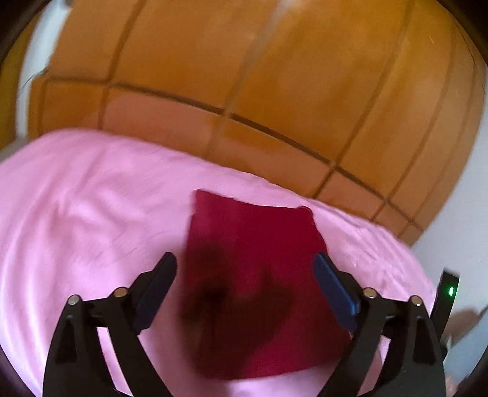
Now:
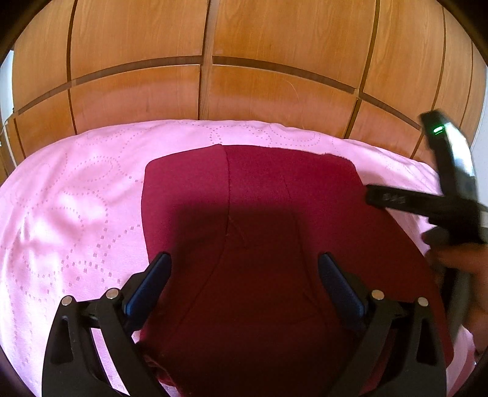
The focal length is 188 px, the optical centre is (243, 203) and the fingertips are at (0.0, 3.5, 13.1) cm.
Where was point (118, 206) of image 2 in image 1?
[152, 214]
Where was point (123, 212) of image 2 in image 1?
[156, 219]
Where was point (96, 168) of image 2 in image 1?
[131, 177]
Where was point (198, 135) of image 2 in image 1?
[207, 176]
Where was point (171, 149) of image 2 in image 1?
[188, 182]
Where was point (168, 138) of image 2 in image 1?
[186, 172]
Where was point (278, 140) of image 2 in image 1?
[261, 194]
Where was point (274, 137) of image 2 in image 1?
[258, 191]
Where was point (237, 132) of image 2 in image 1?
[234, 182]
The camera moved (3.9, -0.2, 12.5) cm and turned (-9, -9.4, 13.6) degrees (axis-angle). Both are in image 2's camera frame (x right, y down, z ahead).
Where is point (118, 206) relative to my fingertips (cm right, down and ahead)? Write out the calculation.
In image 1: (152, 214)
Lens distortion: too large to triangulate
Depth by eye ≈ 16.9 cm
Right of the camera ≈ -13.4 cm
Down from the camera ≈ 0.3 cm
From the fingertips = (right, down, depth) - fingertips = (-13.4, 0.3, 16.9) - (0.0, 3.5, 13.1) = (-13.4, -3.2, 3.8) cm
Between the fingers? no
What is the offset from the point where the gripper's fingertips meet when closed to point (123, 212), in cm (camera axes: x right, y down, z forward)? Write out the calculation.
In image 1: (156, 219)
Lens distortion: too large to triangulate
Depth by eye ≈ 16.5 cm
Right of the camera ≈ -12.4 cm
Down from the camera ≈ 0.9 cm
From the fingertips = (right, down, depth) - fingertips = (-12.4, 0.9, 16.5) - (0.0, 3.5, 13.1) = (-12.4, -2.6, 3.4) cm
Between the fingers? no
